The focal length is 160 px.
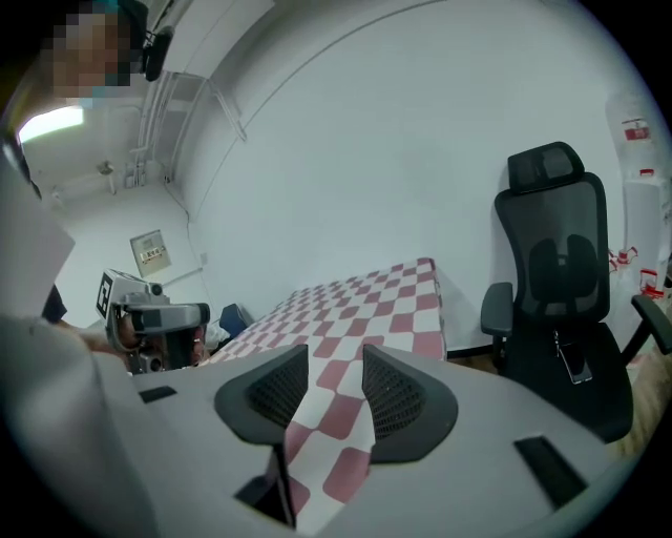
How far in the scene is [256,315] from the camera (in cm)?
177.1

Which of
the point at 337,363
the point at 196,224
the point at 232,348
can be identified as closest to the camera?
the point at 337,363

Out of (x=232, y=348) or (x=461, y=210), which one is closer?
(x=461, y=210)

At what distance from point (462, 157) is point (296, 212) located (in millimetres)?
950

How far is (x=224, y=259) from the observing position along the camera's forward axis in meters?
1.64

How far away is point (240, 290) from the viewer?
1718 mm

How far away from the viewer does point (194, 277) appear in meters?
1.88

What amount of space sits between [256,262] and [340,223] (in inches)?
36.12

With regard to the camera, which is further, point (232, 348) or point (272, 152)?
point (272, 152)

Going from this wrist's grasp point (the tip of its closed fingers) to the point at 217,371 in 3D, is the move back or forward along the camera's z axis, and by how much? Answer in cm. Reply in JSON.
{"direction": "back", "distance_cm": 5.1}

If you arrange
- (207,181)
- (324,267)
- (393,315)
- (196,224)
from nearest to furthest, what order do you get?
(393,315) → (324,267) → (207,181) → (196,224)

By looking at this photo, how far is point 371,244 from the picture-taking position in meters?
0.85

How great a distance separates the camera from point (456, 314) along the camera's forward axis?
2.486 feet

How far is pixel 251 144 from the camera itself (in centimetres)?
92.2

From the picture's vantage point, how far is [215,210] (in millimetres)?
1403

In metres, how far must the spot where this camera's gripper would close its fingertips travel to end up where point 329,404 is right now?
0.27

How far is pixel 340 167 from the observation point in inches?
29.72

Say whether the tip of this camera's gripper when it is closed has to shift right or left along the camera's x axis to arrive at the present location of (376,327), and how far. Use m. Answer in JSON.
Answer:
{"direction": "right", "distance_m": 0.124}

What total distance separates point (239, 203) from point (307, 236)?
29.66 inches

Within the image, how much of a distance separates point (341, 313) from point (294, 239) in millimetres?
676

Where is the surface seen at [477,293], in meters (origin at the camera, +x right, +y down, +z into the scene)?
(0.747, 0.140, 0.670)

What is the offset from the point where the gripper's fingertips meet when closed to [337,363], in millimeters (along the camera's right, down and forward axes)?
(11, 189, 258)

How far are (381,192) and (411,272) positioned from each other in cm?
41.0

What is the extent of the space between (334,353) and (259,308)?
1.53 meters

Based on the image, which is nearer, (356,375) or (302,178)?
(356,375)

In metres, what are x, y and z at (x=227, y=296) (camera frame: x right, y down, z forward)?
(-1.573, 0.429, 2.012)

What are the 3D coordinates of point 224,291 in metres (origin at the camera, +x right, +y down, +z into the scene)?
(-1.612, 0.351, 1.995)
